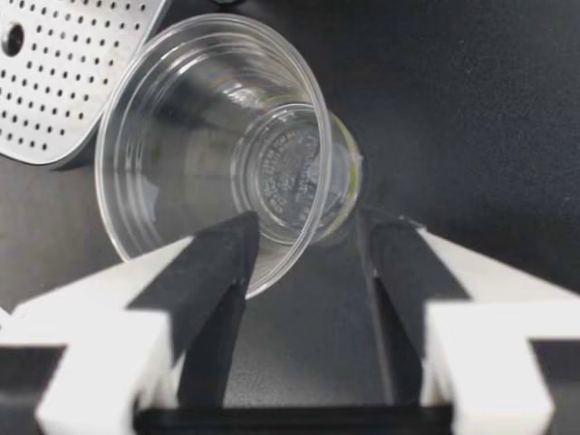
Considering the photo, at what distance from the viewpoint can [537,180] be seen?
20.1 cm

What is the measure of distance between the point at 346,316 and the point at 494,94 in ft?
0.332

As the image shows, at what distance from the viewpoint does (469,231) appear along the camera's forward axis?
21.2cm

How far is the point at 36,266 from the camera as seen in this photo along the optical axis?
32.1 cm

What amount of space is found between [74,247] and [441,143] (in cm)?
19.8

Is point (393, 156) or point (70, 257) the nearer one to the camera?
point (393, 156)

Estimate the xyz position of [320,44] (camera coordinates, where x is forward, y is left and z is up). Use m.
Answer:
(0.241, -0.014, 0.076)

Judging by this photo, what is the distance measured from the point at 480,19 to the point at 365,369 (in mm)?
139

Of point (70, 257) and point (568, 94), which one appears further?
point (70, 257)

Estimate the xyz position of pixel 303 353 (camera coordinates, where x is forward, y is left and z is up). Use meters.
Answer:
(0.242, -0.007, -0.054)

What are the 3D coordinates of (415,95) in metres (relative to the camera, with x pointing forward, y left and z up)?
(0.222, -0.049, 0.050)

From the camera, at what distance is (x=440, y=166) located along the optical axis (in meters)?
0.217

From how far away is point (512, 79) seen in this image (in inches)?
8.08

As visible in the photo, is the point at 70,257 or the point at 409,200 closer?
the point at 409,200

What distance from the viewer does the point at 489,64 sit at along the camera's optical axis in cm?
20.9

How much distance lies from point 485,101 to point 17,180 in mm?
257

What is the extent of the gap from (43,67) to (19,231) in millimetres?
100

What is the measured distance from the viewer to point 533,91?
20.2 cm

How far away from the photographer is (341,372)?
233 mm

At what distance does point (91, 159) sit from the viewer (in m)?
0.294

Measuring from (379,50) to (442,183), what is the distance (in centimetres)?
5.9
